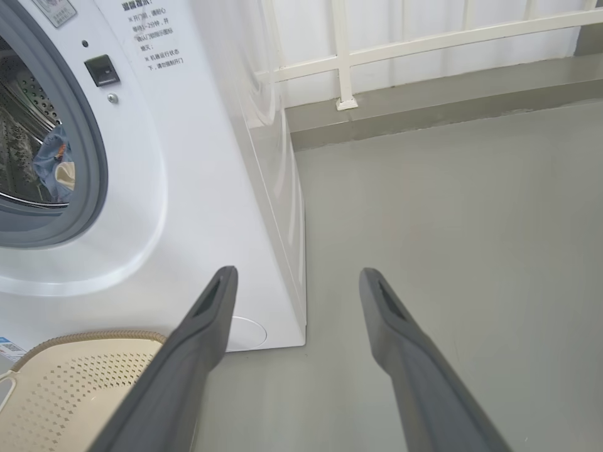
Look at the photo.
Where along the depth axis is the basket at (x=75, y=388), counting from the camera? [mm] Around 481 mm.
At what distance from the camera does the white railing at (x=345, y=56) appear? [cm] Around 89.2 cm.
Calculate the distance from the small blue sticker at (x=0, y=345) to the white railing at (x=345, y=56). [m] Around 1.043 m.
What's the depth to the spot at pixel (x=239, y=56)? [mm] Around 314 mm.
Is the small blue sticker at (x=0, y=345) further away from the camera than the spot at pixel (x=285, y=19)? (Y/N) N.
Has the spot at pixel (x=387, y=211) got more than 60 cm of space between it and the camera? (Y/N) Y.
